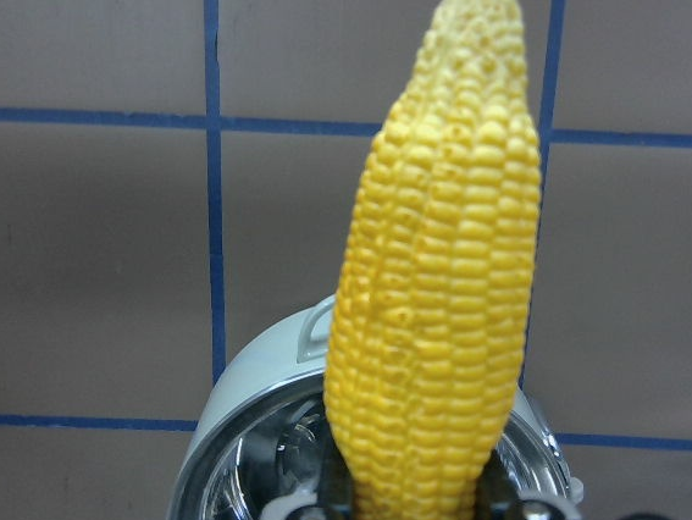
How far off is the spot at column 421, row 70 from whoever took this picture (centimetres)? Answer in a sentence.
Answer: The camera is separated from the spot at column 421, row 70 by 12.3 cm.
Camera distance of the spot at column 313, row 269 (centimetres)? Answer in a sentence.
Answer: The spot at column 313, row 269 is at a depth of 42.9 cm.
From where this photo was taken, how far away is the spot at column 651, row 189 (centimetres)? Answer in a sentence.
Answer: Seen from the camera, the spot at column 651, row 189 lies at a depth of 41.4 cm.
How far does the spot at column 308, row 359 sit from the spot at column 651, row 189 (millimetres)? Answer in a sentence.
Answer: Measured point to point, the spot at column 651, row 189 and the spot at column 308, row 359 are 288 mm apart.
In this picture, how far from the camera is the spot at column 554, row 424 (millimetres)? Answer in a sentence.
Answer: The spot at column 554, row 424 sits 457 mm from the camera.
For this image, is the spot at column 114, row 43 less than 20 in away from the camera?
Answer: Yes
